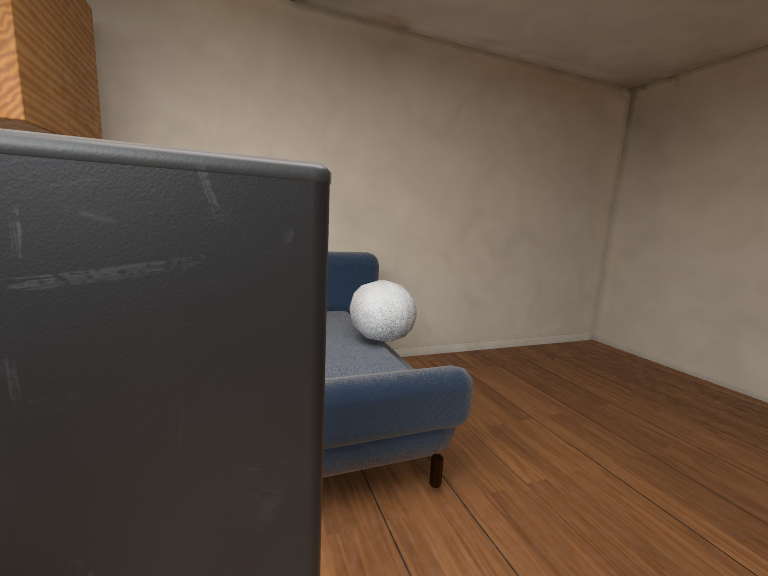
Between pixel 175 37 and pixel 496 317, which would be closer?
pixel 175 37

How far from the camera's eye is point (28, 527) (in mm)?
92

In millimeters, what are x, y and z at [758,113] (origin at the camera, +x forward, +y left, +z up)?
(3003, -3080, 1435)

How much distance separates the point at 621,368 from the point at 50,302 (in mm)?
4297

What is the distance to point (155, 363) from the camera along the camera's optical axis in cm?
9.5

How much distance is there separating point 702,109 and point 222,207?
4715 millimetres

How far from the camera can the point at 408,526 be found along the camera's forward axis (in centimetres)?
158.0

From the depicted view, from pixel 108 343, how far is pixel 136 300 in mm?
13

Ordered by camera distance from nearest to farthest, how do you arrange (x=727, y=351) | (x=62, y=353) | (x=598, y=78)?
(x=62, y=353), (x=727, y=351), (x=598, y=78)

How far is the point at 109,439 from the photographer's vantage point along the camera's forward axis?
3.73 inches

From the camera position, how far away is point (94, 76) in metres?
2.21

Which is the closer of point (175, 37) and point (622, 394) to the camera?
point (175, 37)

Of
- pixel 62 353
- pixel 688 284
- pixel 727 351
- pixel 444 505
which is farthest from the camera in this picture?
pixel 688 284

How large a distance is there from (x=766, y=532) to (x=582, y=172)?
3315mm

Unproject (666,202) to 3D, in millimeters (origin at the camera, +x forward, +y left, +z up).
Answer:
(3667, -2837, 859)

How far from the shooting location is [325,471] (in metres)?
1.49

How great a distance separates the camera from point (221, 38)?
8.458 feet

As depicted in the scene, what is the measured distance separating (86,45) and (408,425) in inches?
108.08

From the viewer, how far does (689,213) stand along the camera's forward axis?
3.48 meters

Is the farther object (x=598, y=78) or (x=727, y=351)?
(x=598, y=78)

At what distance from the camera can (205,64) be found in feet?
8.44

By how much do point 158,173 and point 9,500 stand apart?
0.09 m

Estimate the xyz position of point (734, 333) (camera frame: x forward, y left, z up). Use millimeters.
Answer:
(3174, -3046, -395)
